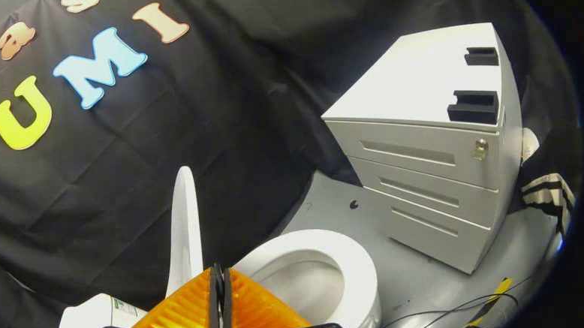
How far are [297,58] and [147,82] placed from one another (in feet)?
2.203

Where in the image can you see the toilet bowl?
(315, 284)

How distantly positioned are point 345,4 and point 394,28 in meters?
0.207

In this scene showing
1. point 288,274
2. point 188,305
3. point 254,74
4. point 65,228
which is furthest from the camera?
point 254,74

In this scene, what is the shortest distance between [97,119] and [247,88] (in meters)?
0.689

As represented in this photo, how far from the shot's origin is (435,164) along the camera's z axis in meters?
0.351

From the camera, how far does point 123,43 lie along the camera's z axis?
75.4 centimetres

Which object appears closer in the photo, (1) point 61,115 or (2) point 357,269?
(2) point 357,269

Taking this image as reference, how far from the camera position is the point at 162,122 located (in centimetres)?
87.1

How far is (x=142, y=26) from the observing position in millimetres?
792

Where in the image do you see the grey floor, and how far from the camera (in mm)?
[413, 277], 622 mm

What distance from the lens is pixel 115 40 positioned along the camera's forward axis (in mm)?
731

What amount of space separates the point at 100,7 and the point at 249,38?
0.777m

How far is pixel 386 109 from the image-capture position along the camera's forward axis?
1.284ft

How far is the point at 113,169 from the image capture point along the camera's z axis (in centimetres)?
75.5

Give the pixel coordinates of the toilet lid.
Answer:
(185, 233)

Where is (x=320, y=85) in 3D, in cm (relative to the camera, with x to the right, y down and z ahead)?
(15.0, -41.9, 110.9)

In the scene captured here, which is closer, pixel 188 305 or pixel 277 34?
pixel 188 305

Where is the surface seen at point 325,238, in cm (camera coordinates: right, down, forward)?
(7.0, 15.9, 44.7)

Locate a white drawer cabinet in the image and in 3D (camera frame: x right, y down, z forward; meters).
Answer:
[428,141], at (0.210, -0.038, 0.331)

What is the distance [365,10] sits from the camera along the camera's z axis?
0.724m
